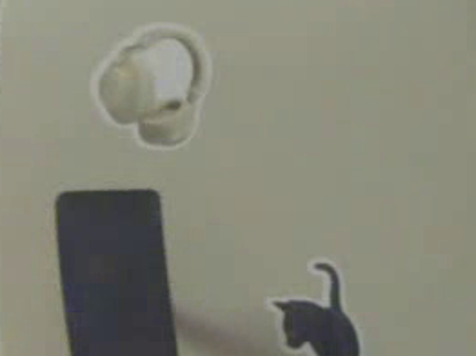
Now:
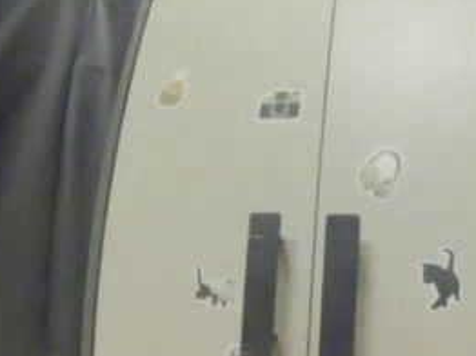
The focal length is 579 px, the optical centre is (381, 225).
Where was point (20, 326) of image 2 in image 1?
out of view
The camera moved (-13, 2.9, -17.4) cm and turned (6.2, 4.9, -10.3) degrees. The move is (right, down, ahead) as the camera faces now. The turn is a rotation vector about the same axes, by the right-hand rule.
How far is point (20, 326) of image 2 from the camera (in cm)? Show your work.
Same point in image 1: out of view, so can't triangulate
Estimated depth ≈ 79.0 cm
